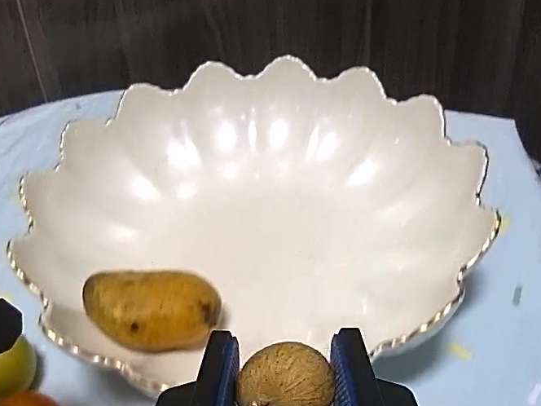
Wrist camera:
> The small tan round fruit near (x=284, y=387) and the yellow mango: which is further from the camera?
From the camera's viewpoint, the farther of the small tan round fruit near (x=284, y=387) and the yellow mango is the yellow mango.
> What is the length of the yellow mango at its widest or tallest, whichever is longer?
The maximum extent of the yellow mango is roughly 7.1 centimetres.
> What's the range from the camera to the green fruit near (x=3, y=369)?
The green fruit near (x=3, y=369) sits 23.0 centimetres from the camera.
